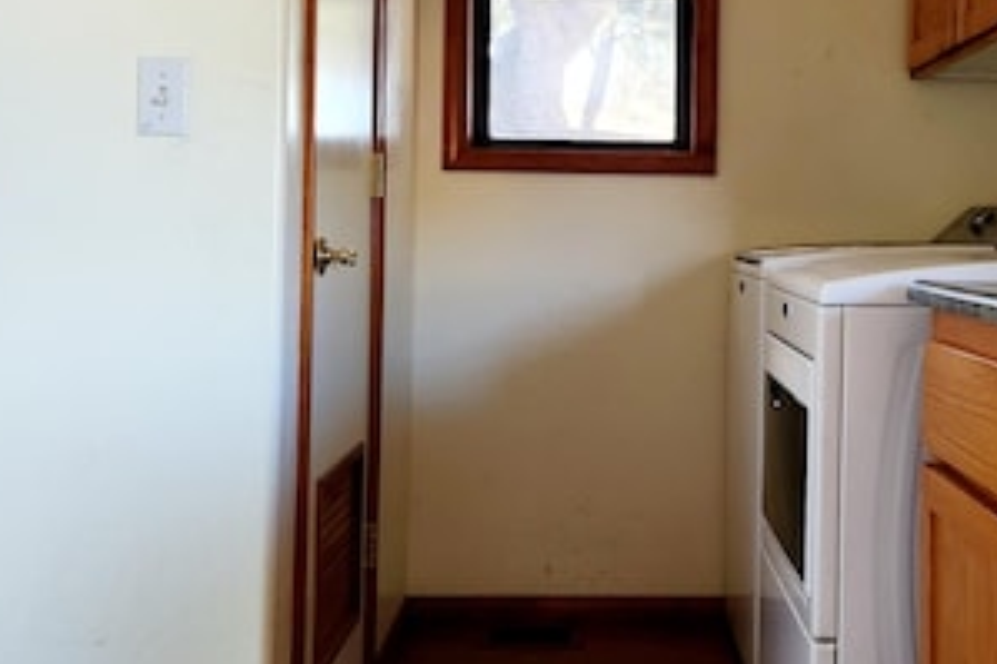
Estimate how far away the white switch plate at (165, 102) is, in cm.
152.5
